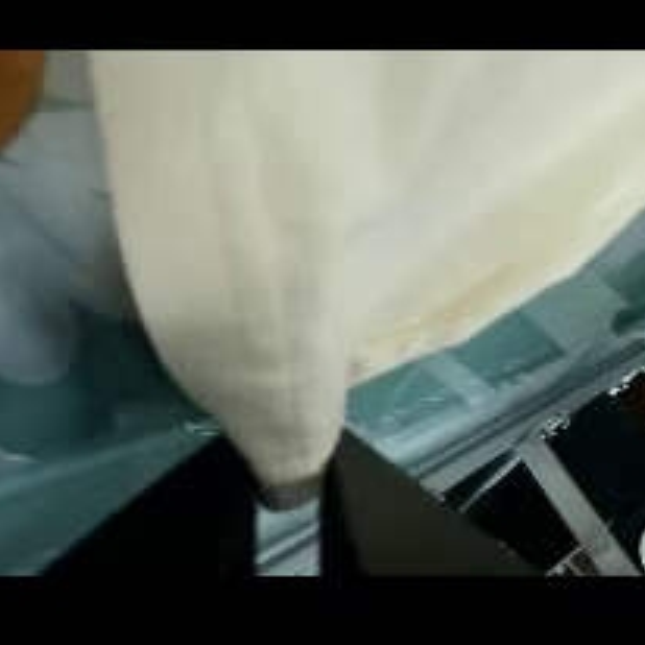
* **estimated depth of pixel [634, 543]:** 499 millimeters.
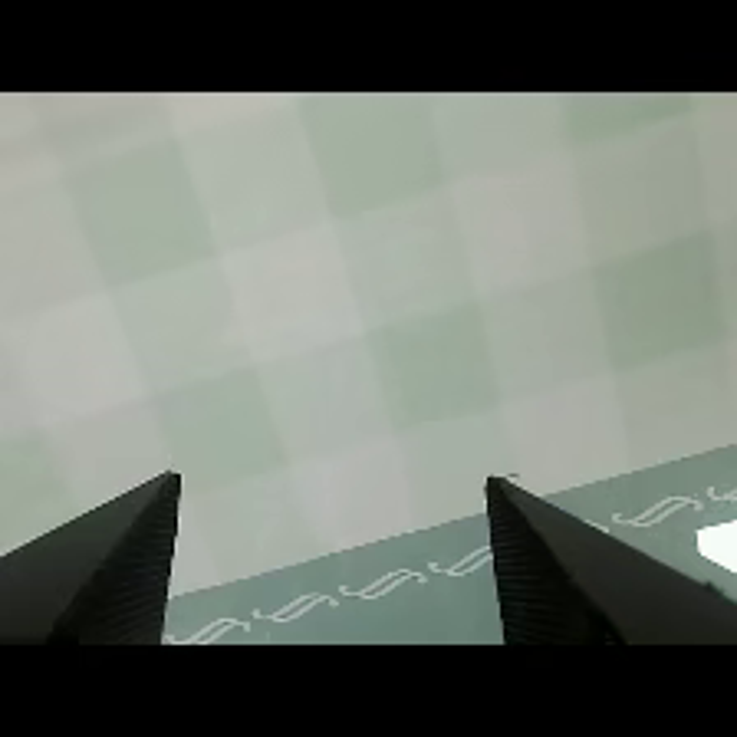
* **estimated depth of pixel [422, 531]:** 294 millimeters.
